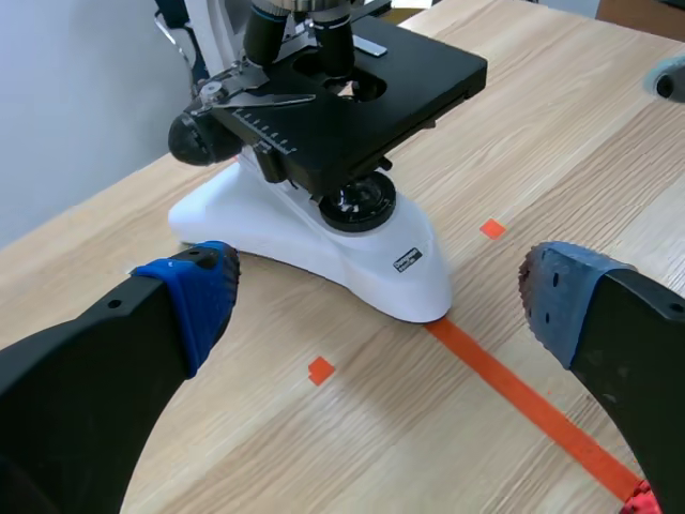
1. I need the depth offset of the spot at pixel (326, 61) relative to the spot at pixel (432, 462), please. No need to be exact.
-43 millimetres
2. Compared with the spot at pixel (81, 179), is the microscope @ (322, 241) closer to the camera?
yes
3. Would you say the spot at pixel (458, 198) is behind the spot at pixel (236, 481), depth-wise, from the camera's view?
yes
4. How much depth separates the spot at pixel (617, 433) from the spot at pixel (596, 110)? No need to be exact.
203 millimetres
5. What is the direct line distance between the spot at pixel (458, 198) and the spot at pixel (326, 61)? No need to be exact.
234 millimetres
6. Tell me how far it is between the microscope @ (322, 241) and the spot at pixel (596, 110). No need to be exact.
382 millimetres
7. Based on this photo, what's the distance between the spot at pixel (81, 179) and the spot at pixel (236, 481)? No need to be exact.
1271 millimetres
